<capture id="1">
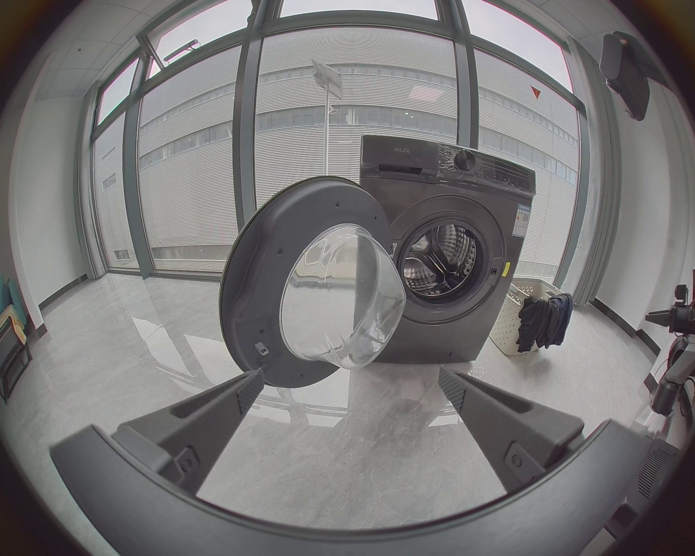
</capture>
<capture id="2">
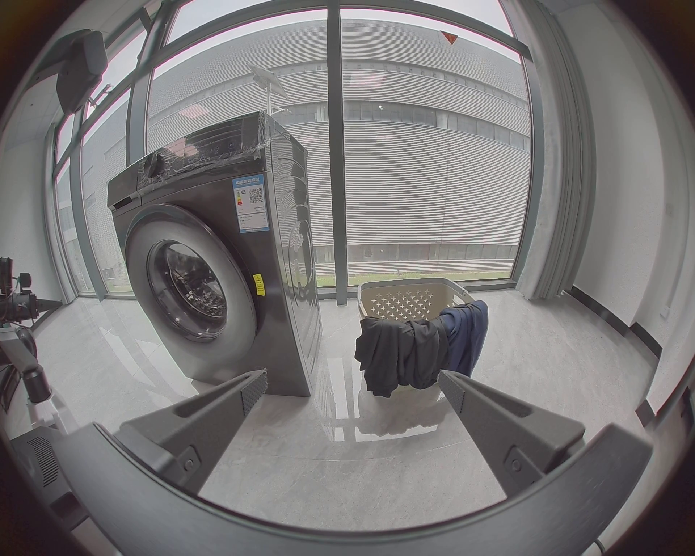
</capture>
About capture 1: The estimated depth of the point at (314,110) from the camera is 960 millimeters.
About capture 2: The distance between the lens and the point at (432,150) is 941 millimeters.
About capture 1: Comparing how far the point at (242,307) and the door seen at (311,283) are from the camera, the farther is the door seen at (311,283).
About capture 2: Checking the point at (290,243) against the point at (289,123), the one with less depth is the point at (290,243).
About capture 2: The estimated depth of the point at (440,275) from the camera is 1302 millimeters.
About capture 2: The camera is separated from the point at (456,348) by 480 millimeters.
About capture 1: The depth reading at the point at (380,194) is 491 millimeters.
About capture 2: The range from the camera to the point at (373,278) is 1292 millimeters.
